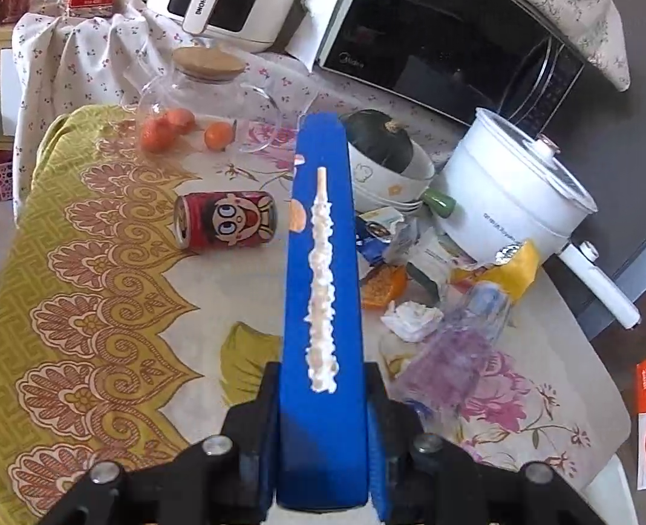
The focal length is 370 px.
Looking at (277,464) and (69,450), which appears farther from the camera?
(69,450)

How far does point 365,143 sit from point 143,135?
264 mm

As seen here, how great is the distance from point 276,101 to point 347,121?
15.5 cm

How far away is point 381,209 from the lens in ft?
1.353

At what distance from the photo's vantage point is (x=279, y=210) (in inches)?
16.34

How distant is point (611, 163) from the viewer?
59.0cm

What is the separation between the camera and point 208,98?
1.184 ft

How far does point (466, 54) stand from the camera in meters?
0.488

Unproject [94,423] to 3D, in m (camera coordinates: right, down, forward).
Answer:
(-0.145, 0.100, 0.186)

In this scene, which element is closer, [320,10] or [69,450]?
[69,450]

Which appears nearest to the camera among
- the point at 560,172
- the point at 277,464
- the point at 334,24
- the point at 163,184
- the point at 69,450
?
the point at 277,464

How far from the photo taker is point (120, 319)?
0.807 feet

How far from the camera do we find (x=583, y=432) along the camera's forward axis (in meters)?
0.350

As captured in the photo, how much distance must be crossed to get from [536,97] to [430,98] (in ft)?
0.680

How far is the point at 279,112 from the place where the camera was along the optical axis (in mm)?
546

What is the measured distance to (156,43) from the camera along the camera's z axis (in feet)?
1.428

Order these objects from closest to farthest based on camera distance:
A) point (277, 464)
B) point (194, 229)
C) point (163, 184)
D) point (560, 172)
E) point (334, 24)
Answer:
point (277, 464), point (194, 229), point (163, 184), point (334, 24), point (560, 172)

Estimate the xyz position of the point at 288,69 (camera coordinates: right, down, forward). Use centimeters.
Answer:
(-5.1, -29.0, 50.5)

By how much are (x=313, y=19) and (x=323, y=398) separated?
1.837 ft

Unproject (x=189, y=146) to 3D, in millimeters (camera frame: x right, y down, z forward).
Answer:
(-168, -148, 433)

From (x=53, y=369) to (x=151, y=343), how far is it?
3.03 inches

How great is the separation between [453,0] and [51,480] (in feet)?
2.195

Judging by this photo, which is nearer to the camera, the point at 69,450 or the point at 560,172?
the point at 69,450
